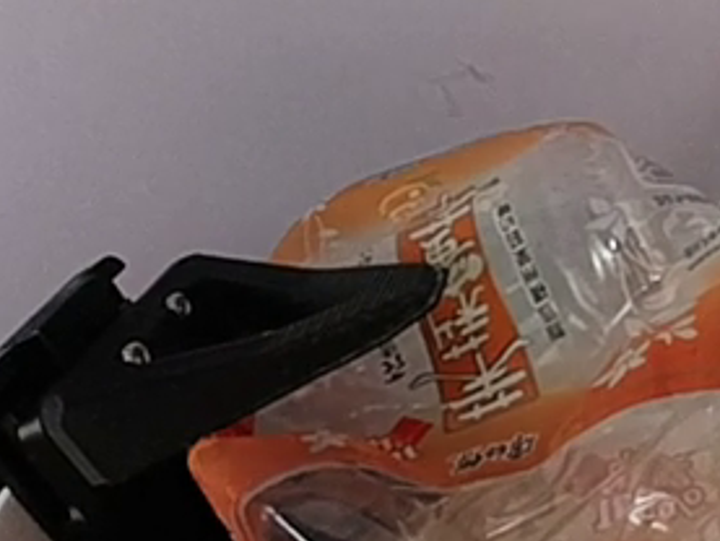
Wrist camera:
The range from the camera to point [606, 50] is sixty-two centimetres.
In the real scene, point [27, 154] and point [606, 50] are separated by forty-one centimetres, point to point.
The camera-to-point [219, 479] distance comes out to fifteen centimetres.
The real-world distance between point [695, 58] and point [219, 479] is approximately sixty centimetres.
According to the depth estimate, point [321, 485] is fourteen centimetres from the camera.
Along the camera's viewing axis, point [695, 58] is sixty-four centimetres out.
